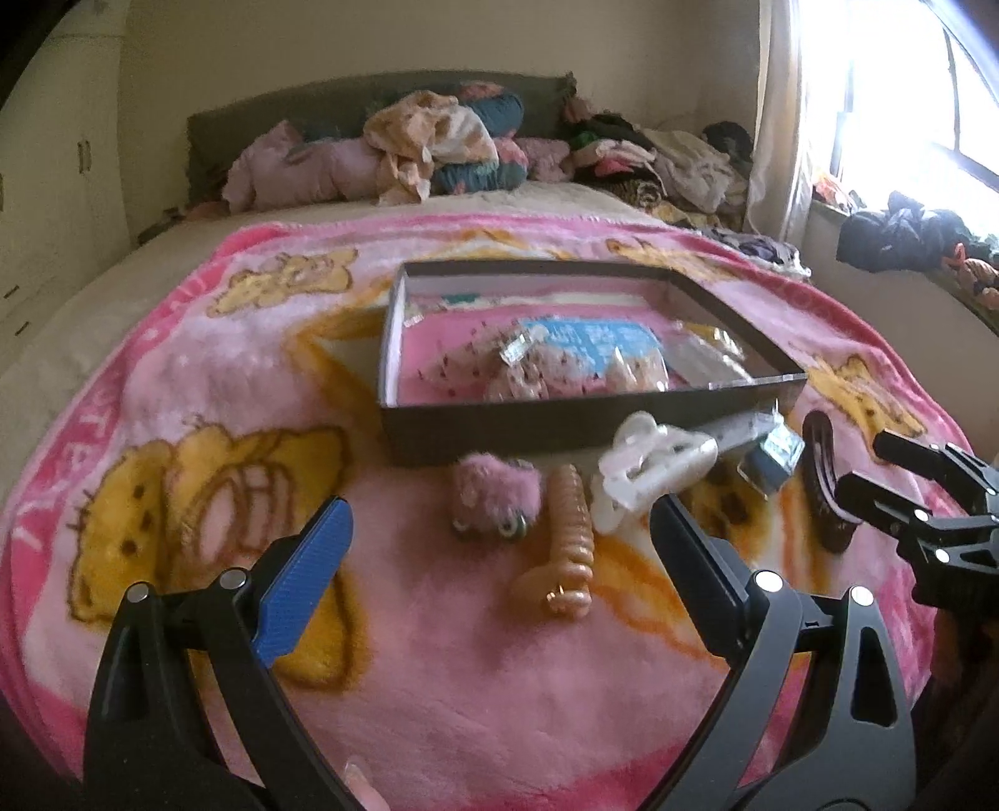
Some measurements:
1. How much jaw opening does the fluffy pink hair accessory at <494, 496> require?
approximately 0.038 m
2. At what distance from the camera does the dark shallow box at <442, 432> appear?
approximately 0.184 m
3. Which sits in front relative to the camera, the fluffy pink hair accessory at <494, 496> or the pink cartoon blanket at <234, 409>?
the fluffy pink hair accessory
